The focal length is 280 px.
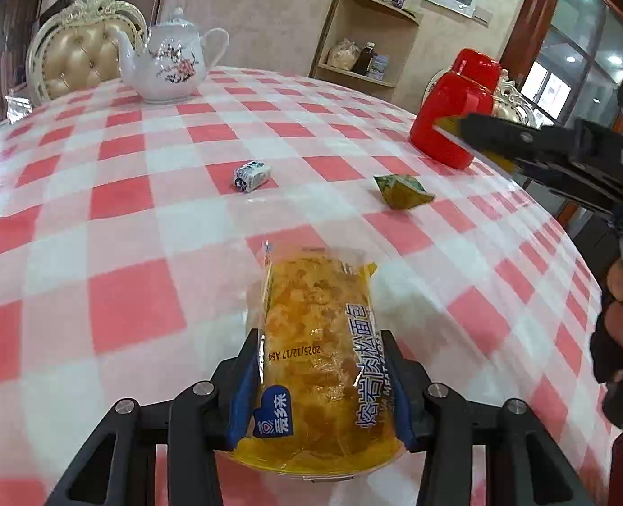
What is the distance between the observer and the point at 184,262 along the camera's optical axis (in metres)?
0.16

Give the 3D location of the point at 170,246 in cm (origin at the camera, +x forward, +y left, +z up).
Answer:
(16.6, 9.2, 0.5)

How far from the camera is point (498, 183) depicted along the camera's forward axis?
1.636 ft

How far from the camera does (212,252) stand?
0.564ft

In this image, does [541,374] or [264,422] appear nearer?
[264,422]

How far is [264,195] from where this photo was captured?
230 mm

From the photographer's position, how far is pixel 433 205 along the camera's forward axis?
11.99 inches

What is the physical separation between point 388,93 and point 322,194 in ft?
3.67

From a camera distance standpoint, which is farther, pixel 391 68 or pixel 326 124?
pixel 391 68

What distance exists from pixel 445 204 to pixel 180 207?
29.6 cm

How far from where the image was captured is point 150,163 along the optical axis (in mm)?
226

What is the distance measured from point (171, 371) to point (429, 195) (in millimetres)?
256

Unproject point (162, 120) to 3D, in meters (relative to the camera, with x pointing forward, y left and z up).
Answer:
(0.305, 0.201, 0.180)

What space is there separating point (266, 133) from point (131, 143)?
0.17 metres

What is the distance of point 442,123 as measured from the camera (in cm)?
12.7

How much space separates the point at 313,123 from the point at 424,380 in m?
0.41

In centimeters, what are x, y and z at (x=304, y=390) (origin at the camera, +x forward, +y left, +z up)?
(8.2, 0.2, -4.4)

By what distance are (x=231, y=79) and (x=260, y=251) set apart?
0.56 meters

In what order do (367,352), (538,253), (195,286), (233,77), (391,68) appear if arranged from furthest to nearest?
(391,68) → (233,77) → (538,253) → (195,286) → (367,352)

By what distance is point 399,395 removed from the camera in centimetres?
7.5

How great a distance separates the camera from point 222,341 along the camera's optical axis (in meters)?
0.13

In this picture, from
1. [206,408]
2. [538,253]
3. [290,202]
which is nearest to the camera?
[206,408]
